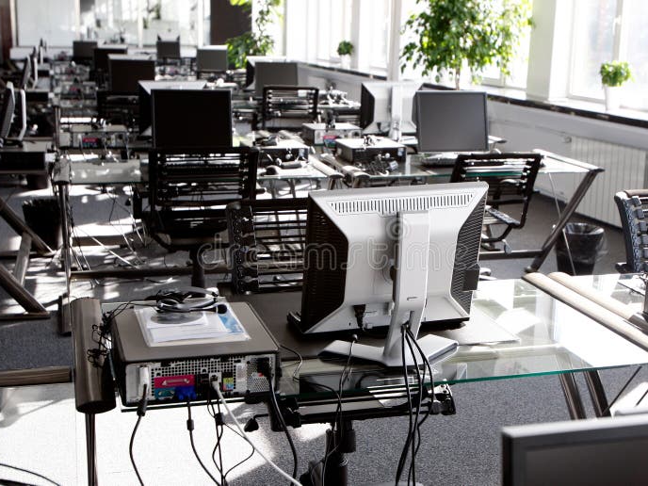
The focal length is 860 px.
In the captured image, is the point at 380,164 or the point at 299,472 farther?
the point at 380,164

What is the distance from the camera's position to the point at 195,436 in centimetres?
324

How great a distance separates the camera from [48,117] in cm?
954

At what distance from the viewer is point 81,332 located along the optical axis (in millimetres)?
2311

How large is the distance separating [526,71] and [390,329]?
6.81 m

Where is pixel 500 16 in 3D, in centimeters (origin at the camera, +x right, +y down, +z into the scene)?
(157, -201, 761)

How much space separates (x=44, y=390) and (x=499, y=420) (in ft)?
5.70

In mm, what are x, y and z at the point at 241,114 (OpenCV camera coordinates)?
(-955, -1491, 9971)

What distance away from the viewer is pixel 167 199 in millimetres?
4123

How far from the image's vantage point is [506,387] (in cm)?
376

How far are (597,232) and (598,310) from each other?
9.60 feet

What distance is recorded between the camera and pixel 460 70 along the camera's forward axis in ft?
25.6

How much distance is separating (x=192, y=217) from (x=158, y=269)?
76cm

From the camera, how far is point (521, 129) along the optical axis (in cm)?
772

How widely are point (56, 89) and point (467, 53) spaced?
5.35 meters

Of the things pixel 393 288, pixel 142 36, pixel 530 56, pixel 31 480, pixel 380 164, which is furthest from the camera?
pixel 142 36

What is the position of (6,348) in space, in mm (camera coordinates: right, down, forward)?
(-1517, 501, 4125)

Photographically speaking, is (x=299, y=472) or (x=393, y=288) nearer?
(x=393, y=288)

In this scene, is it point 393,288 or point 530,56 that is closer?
point 393,288

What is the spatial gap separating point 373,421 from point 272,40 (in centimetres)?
1151

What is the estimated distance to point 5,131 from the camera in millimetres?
5663

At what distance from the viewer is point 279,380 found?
1.93 m

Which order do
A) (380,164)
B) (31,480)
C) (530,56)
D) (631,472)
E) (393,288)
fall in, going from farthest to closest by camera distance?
1. (530,56)
2. (380,164)
3. (31,480)
4. (393,288)
5. (631,472)
